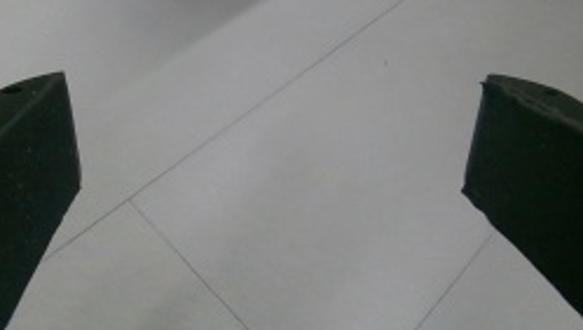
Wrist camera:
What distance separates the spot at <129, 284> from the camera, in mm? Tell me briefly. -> The range from the camera to the spot at <129, 284> is 152 millimetres.
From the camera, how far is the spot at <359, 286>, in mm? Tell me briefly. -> The depth of the spot at <359, 286> is 166 millimetres.
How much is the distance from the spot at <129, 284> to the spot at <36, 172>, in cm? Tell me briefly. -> From the spot at <129, 284> to the spot at <36, 172> it is 7.7 centimetres.
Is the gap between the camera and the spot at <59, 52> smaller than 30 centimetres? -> Yes
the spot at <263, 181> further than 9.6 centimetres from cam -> Yes
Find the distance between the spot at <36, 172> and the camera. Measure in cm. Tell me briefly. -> From the lens, the spot at <36, 172> is about 8.5 centimetres away.
